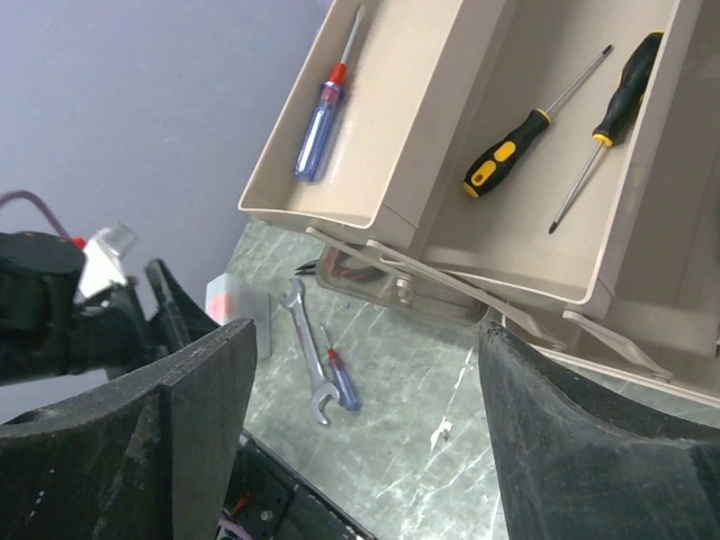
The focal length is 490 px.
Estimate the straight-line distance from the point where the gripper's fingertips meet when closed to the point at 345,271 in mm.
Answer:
486

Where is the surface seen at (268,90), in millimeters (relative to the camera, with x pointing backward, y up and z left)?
(-869, 318, 161)

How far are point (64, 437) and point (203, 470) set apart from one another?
0.164 ft

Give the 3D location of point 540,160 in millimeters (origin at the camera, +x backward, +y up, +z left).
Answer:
(-376, 86, -142)

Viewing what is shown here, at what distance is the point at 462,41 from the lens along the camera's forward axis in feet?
1.133

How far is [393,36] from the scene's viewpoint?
450mm

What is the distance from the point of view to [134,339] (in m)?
0.439

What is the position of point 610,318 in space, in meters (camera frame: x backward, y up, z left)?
(-0.415, -0.043, -0.219)

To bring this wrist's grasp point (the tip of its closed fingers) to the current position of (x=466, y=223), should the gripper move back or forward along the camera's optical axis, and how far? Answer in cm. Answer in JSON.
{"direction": "forward", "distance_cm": 25.0}

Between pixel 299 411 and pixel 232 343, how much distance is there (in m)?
0.519

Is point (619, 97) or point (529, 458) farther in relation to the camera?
point (619, 97)

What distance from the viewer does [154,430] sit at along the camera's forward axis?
3.42 inches

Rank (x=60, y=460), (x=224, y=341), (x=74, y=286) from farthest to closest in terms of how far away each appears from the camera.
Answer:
(x=74, y=286) > (x=224, y=341) > (x=60, y=460)

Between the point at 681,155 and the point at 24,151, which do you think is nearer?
the point at 681,155

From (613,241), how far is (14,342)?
41.5cm

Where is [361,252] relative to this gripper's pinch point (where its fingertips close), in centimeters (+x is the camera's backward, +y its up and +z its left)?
(-24.0, 3.2, 0.0)

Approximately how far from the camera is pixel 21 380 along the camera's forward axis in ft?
1.229

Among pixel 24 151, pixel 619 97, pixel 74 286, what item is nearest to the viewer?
pixel 619 97

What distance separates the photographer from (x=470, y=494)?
1.454 feet

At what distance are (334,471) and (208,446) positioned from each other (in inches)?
18.78

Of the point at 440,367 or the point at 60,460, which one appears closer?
the point at 60,460

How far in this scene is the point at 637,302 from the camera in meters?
0.407

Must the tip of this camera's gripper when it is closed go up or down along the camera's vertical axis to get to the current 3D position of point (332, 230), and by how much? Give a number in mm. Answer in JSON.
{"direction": "up", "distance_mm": 48}

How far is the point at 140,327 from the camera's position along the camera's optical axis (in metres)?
0.439

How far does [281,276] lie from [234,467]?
273mm

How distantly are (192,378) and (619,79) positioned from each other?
15.00 inches

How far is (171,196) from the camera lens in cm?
79.4
